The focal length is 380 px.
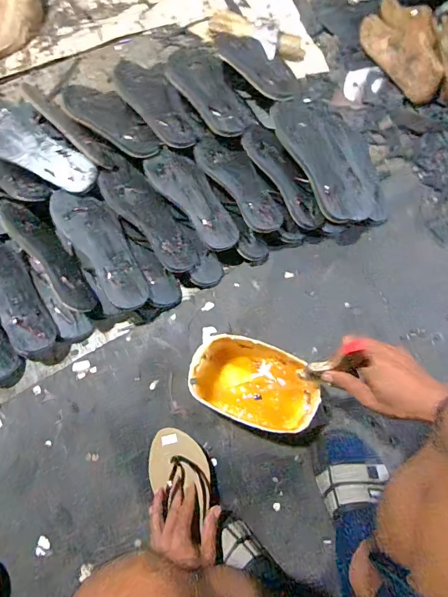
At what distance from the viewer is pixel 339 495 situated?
0.566 meters

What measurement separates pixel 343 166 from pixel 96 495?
729 mm

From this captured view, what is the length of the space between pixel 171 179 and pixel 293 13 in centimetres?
56.6

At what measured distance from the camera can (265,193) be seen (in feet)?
2.327

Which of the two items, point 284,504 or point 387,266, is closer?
point 284,504

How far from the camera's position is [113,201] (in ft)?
2.254

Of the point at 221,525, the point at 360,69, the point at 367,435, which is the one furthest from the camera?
the point at 360,69

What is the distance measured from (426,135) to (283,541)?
830 mm

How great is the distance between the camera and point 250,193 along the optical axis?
2.305 feet

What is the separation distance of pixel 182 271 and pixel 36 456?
39.5cm

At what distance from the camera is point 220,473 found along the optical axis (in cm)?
62.7

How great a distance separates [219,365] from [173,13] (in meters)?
0.866

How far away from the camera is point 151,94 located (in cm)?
75.5

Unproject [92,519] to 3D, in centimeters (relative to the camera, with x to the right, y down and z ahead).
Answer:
(-21.2, 35.5, 61.5)

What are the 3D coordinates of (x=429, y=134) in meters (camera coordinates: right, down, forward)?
(0.438, -0.349, 0.815)

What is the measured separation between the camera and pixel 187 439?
624mm

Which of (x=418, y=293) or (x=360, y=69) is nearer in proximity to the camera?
(x=418, y=293)

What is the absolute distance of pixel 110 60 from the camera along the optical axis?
0.886m

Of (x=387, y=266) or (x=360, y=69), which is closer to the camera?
(x=387, y=266)

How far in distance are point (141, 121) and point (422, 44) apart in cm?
60.1

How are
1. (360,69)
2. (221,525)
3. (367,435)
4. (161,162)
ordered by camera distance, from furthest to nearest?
(360,69) > (161,162) > (367,435) > (221,525)

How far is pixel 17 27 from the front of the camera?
0.885 m

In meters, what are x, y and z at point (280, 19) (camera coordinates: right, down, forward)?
(0.135, -0.660, 0.905)
